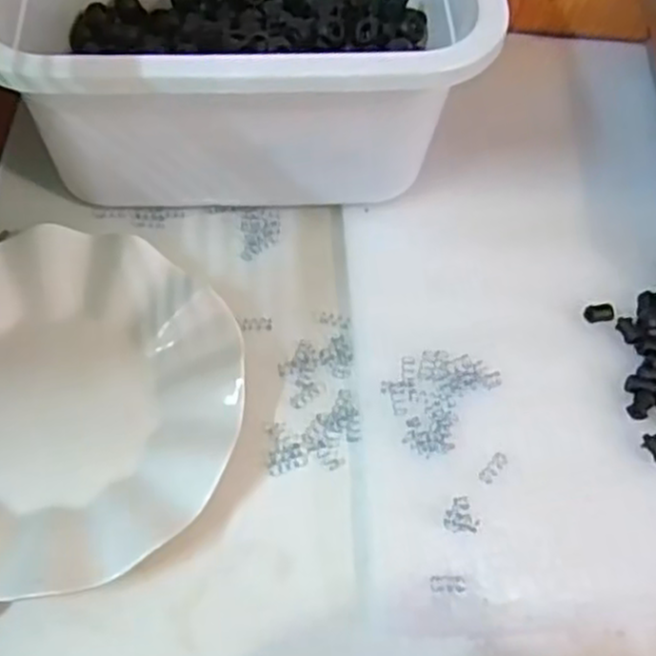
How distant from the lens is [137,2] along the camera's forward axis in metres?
0.482

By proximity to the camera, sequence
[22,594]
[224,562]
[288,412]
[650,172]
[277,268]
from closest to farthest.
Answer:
[22,594] < [224,562] < [288,412] < [277,268] < [650,172]

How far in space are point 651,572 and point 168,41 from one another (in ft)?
1.265

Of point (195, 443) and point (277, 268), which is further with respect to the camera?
point (277, 268)

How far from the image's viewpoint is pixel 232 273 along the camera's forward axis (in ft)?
1.384

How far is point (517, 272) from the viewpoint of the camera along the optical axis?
439mm

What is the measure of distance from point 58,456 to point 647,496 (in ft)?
0.936

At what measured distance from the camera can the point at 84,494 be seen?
1.148ft

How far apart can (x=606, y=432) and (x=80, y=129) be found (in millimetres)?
304

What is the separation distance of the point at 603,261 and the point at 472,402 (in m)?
0.130

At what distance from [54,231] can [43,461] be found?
0.400ft

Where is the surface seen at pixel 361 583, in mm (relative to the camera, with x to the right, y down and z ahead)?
(15, 115, 349)

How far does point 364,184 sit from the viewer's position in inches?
16.72

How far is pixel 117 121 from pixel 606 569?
314mm

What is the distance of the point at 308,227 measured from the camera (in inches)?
17.60

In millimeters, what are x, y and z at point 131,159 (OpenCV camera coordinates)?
(-103, -89, 392)

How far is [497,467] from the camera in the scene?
14.66 inches

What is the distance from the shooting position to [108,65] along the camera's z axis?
0.320 meters

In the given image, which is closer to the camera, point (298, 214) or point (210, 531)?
point (210, 531)

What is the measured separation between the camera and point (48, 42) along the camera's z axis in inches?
18.24

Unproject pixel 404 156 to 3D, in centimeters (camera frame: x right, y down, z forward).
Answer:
(4.1, -9.4, 41.9)

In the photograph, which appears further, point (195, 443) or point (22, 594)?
point (195, 443)

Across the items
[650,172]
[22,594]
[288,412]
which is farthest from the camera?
[650,172]
